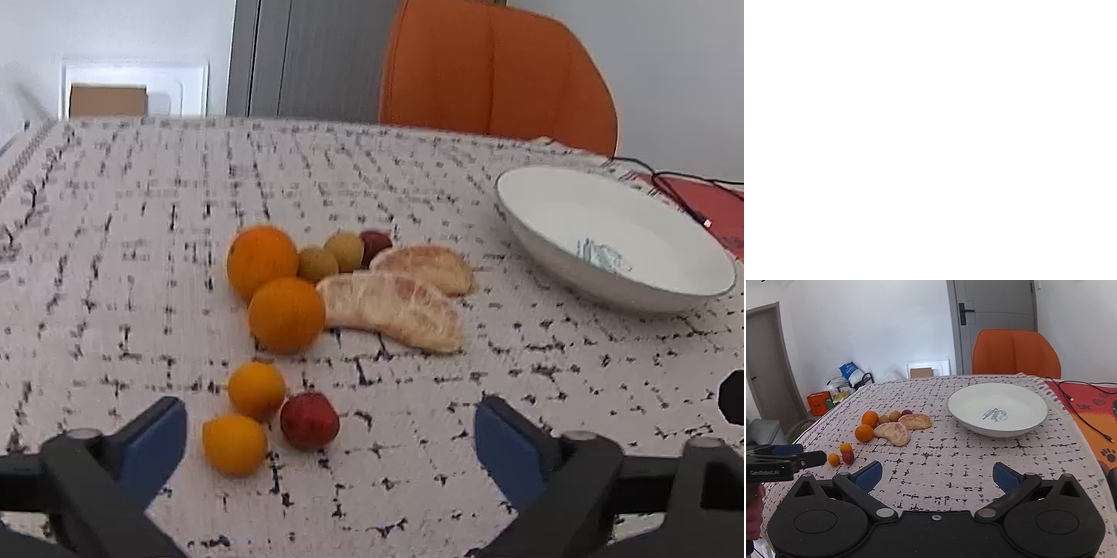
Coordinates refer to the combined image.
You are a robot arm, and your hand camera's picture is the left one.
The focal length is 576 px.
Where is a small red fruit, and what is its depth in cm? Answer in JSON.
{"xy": [308, 420], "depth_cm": 22.5}
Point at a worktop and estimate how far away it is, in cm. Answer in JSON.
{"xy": [416, 449], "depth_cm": 24.1}
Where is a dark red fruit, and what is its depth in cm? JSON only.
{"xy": [376, 243], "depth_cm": 36.5}
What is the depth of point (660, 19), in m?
1.111
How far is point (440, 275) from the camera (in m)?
0.349
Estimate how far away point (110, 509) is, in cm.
7.1
